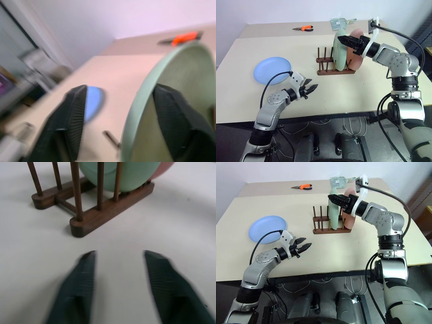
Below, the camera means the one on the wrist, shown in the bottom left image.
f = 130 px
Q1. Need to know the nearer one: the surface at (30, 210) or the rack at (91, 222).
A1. The rack at (91, 222) is closer to the camera.

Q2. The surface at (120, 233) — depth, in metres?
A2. Approximately 0.201m.

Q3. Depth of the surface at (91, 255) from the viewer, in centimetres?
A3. Looks like 9.9cm.

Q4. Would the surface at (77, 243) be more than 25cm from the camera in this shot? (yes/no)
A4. no

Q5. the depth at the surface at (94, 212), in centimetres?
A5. I'd say 20.2cm.

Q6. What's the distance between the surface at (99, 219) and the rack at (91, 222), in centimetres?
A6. My estimate is 1.9cm.

